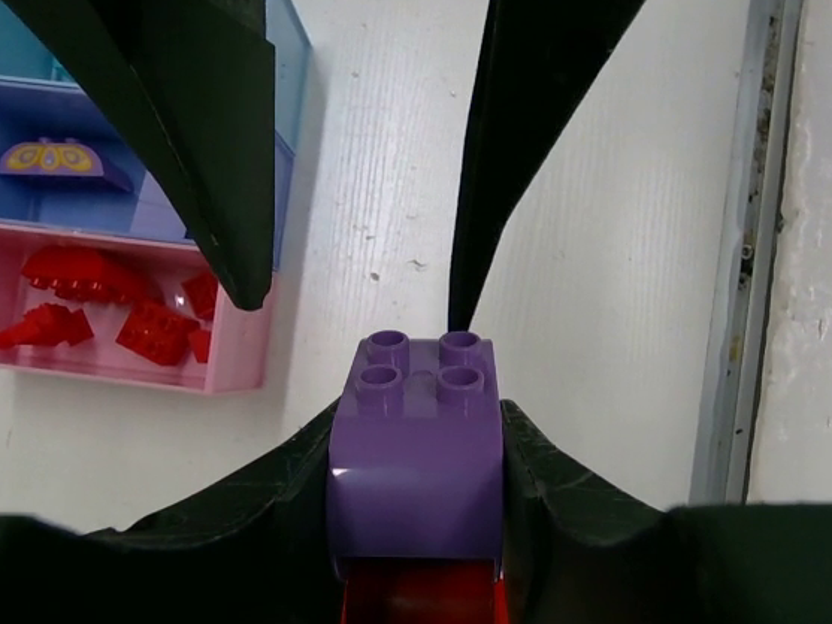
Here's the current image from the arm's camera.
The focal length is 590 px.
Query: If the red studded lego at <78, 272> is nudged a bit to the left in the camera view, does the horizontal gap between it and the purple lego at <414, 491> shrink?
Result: no
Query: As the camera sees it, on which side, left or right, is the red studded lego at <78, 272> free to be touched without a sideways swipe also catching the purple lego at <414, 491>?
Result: left
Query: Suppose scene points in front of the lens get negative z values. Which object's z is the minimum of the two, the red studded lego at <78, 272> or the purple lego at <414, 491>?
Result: the red studded lego
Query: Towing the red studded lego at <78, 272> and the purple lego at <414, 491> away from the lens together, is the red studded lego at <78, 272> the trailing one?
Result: no
